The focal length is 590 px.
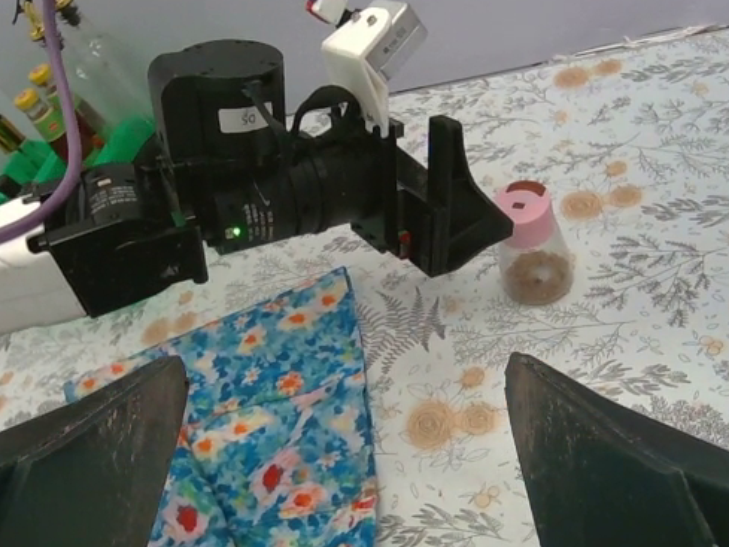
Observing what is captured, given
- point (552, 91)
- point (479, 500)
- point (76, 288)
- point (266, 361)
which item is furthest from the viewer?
point (552, 91)

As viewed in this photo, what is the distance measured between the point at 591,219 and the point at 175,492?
46.0cm

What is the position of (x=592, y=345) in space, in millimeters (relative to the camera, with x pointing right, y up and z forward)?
(191, -60, 492)

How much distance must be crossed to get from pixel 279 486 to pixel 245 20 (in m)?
0.603

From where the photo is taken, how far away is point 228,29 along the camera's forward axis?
0.802 meters

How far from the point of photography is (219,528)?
468 mm

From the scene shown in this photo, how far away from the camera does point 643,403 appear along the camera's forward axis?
449 mm

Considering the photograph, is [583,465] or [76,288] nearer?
[583,465]

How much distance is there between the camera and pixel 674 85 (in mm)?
634

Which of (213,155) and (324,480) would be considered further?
(324,480)

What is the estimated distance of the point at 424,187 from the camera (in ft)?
1.241

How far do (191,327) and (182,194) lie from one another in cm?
37.7

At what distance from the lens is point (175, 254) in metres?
0.325

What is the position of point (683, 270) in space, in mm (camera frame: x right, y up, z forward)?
(272, 2, 503)

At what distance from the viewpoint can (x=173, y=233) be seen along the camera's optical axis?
0.318 m

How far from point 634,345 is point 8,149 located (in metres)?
0.900

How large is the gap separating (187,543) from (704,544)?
1.591 ft

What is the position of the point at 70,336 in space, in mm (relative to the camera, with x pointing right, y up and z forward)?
(-382, -82, 746)

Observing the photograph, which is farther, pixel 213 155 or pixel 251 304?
pixel 251 304

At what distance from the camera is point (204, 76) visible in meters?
0.290

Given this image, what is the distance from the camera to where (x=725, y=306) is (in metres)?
0.472

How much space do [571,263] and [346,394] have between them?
0.764ft

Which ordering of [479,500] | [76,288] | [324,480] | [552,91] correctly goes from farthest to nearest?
[552,91]
[324,480]
[479,500]
[76,288]
